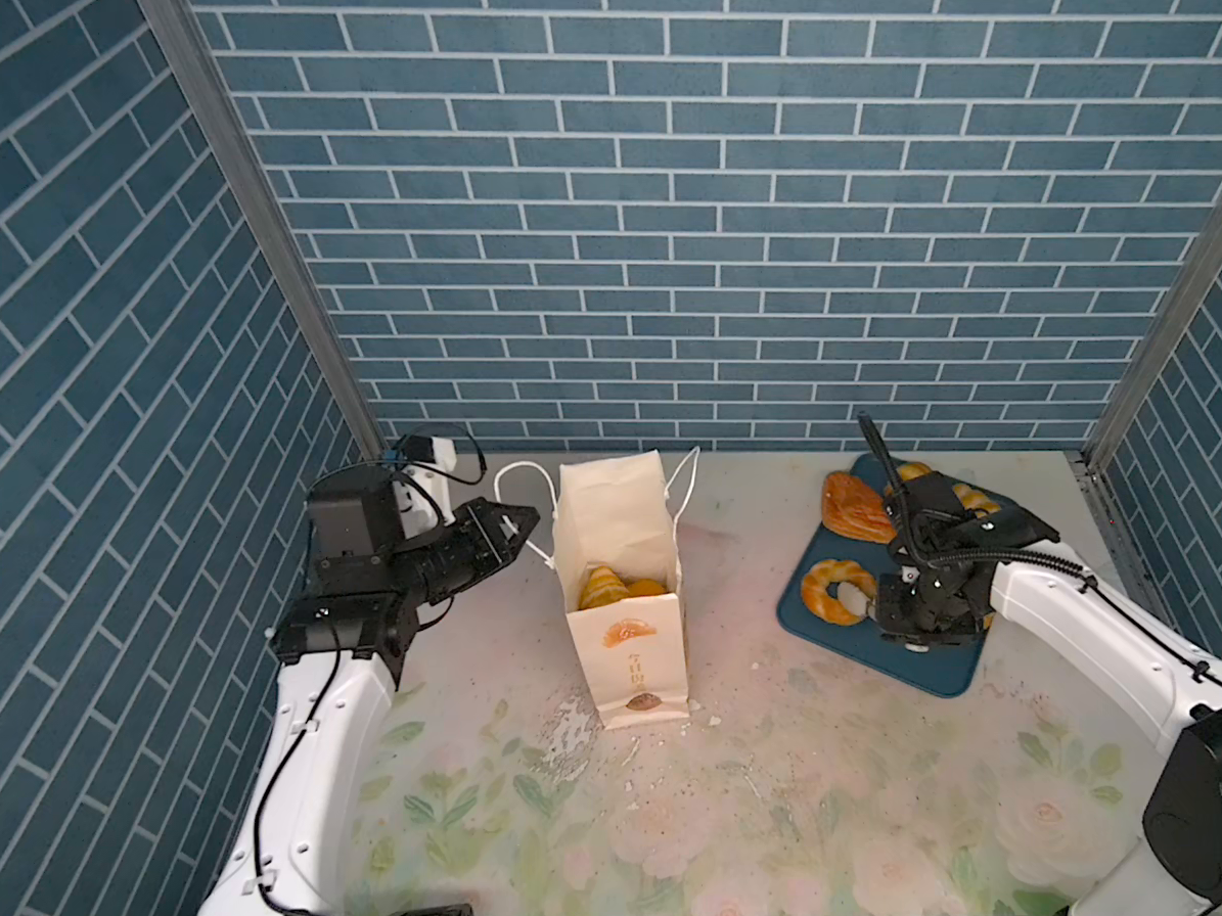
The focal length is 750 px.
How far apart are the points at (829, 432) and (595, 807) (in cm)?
70.0
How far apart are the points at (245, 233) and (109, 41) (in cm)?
24.1
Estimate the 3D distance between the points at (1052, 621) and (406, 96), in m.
0.88
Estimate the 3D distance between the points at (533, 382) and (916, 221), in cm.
60.9
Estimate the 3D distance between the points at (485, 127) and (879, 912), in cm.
99.4
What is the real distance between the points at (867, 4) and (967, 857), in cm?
92.4
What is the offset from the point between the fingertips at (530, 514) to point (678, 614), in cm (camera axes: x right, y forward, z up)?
15.2, -0.6, -10.2
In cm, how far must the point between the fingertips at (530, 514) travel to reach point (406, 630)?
22.3
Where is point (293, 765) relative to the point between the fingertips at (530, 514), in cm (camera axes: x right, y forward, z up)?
-6.9, -31.3, -15.6
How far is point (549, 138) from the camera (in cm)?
89.4
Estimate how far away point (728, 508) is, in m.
1.18
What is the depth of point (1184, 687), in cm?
48.1
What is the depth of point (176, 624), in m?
0.80
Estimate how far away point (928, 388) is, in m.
1.19
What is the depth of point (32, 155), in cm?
63.0
